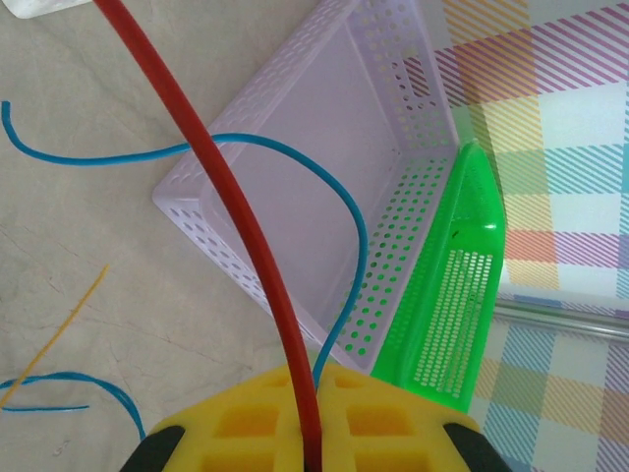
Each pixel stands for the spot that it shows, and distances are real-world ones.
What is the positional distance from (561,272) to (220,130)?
2.293ft

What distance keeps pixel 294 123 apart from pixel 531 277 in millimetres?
623

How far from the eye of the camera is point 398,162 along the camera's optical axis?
21.37 inches

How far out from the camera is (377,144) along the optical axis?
504 mm

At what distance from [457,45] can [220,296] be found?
423 millimetres

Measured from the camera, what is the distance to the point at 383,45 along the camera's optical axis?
439 mm

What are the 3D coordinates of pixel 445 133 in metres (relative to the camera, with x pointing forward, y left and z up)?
(0.496, -0.176, 0.134)

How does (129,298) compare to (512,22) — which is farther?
(512,22)

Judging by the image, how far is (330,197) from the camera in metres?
0.44

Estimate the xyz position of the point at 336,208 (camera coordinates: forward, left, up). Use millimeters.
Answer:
(446, -32, 33)

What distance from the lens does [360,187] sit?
18.90 inches

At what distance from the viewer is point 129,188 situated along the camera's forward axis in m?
0.27

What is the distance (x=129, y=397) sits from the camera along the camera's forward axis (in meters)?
0.28

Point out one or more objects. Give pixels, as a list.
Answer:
- blue cable (362, 237)
- red cable (228, 202)

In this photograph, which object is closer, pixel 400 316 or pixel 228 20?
pixel 228 20

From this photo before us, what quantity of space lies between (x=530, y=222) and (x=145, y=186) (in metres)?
0.62

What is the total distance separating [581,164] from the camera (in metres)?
0.53

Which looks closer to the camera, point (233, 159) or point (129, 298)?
point (233, 159)
